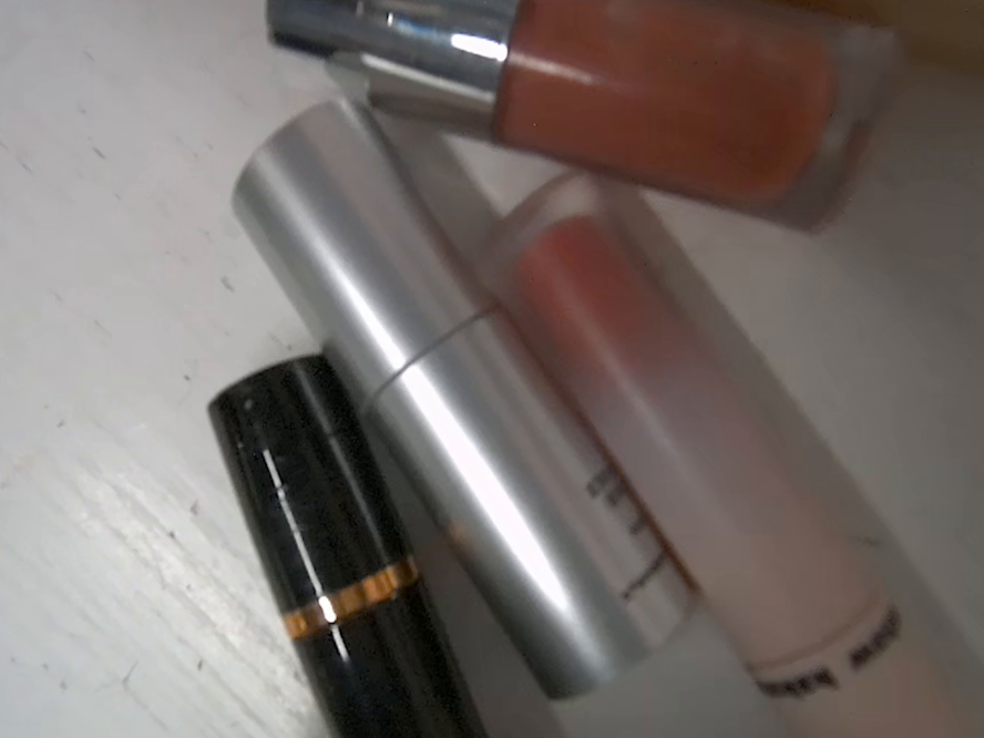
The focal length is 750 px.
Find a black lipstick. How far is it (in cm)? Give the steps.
Location: (368, 667)
Endpoints: (319, 702), (450, 649)
Span in pixels = √((450 - 319)² + (702 - 649)²) = 141 px
True span ≈ 1.9 cm
Distance from the camera = focal length × true span / span in pixels = 750 × 1.9 / 141 = 10.1 cm
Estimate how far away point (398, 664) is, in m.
0.098
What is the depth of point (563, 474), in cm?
9.1
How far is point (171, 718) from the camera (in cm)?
11.9
